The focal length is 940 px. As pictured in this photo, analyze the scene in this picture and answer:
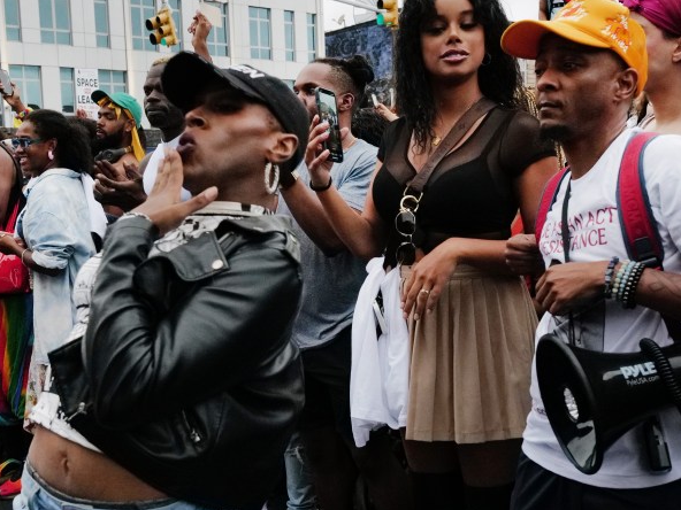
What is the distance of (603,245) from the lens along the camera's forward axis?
226 cm

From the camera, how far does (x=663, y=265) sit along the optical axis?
7.26 ft

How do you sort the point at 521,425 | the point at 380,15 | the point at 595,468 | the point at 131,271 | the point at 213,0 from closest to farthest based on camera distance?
the point at 131,271 → the point at 595,468 → the point at 521,425 → the point at 380,15 → the point at 213,0

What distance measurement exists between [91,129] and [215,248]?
4494mm

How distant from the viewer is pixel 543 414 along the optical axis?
2.38m

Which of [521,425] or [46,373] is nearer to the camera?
[46,373]

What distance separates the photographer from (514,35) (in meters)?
2.52

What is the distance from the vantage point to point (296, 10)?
51.1 meters

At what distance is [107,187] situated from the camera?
2815mm

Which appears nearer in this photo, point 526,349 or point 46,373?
point 46,373

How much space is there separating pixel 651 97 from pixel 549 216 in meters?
0.84

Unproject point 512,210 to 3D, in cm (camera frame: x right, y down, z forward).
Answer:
(54, -14, 304)

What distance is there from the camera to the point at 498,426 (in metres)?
2.89

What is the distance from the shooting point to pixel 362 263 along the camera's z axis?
13.3ft

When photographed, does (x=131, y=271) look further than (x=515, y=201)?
No

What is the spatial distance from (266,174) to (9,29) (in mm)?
43365

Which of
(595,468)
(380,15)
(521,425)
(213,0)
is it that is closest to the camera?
(595,468)

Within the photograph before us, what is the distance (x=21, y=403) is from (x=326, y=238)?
296 centimetres

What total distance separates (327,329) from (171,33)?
17.8m

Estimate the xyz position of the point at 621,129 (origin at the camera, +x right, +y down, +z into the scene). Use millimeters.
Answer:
(683, -306, 2384)

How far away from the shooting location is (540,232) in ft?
8.25

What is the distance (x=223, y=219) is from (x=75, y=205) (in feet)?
11.7

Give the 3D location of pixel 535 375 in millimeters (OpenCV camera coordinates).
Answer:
(469, 293, 2315)
